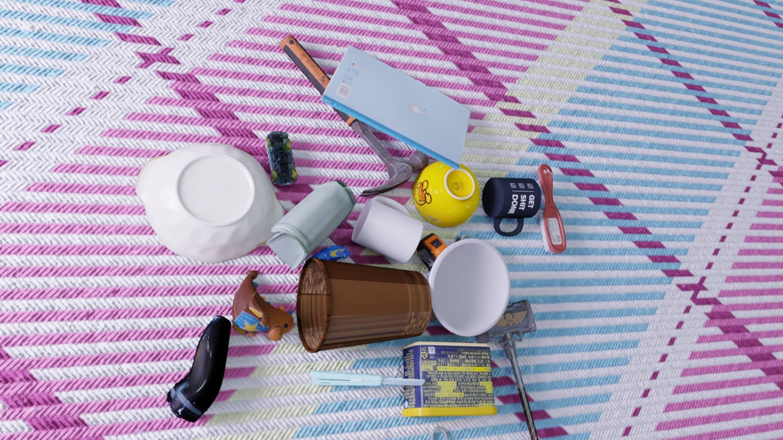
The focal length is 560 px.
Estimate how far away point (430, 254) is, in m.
0.90
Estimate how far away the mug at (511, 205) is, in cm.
99.7
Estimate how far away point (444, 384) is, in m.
0.82
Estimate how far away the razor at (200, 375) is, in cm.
75.3
